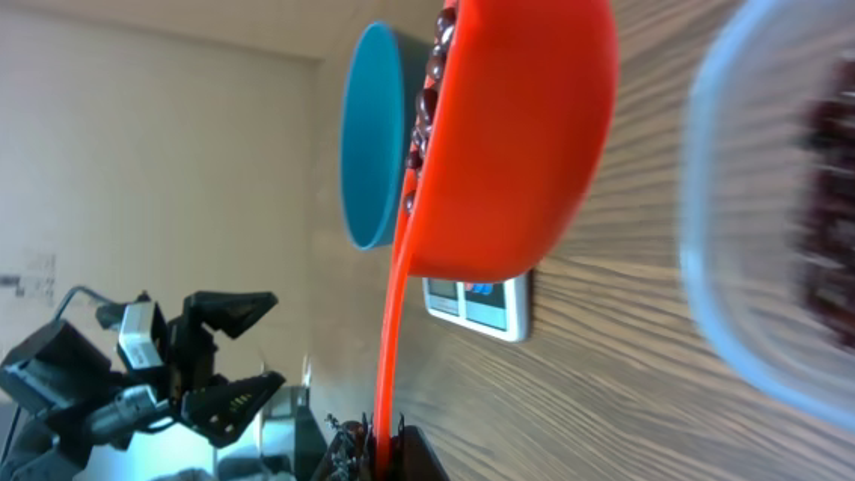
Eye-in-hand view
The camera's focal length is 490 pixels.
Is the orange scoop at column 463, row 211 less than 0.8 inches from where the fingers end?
no
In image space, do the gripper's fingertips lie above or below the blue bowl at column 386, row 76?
below
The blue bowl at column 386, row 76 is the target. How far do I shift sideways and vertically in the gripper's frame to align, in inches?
left by 0.4, up by 1.9
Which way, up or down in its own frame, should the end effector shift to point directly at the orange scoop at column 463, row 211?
up
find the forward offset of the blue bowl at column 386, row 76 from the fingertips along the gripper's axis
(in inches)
14.8
